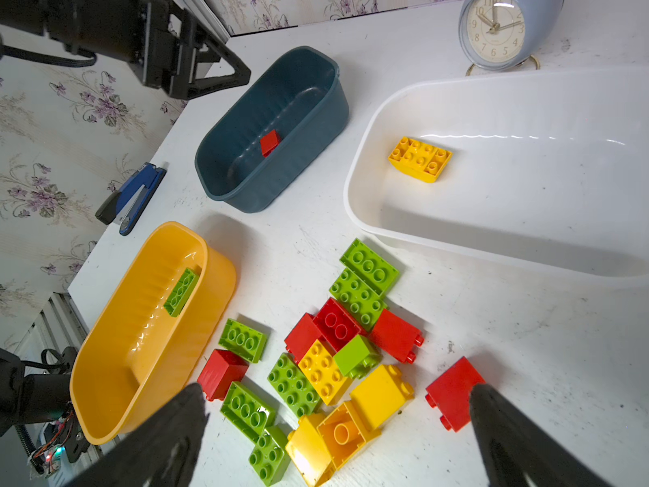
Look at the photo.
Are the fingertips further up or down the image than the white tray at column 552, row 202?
down

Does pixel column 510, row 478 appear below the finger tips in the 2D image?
yes

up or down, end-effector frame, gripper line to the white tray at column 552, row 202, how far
6 millimeters up

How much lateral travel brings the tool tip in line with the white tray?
198 millimeters right

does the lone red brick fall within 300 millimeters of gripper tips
yes

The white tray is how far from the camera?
245 millimeters

